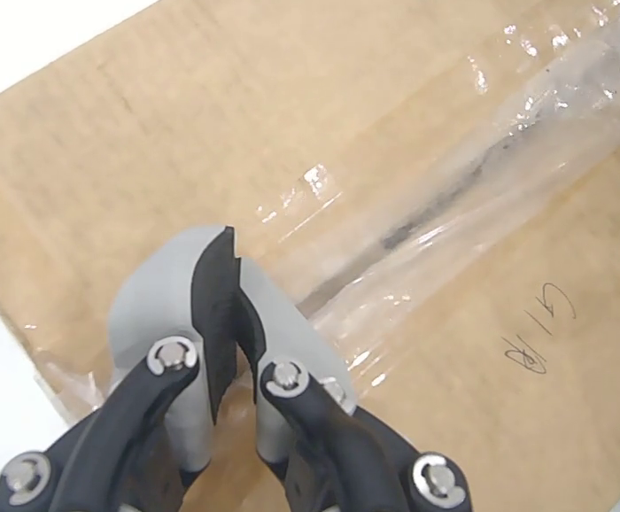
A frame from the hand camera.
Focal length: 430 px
When point column 438, row 465 and point column 7, row 58 are compared by distance to the camera, the closer is point column 438, row 465.
Along the camera's viewing axis, point column 216, row 58 is 152 mm out.
Going straight from point column 431, row 251 to point column 445, row 33 covers 90 mm.
Looking through the camera, point column 445, row 33 is about 179 mm away.
Seen from the camera, point column 431, row 251 lies at a depth of 160 mm.
In this image, the depth of point column 495, row 423 is roughly 153 mm.
The 3D distance between point column 495, row 423 and point column 7, row 58 comes to 378 mm.
The distance between the lens and point column 569, row 185 is 183 mm.
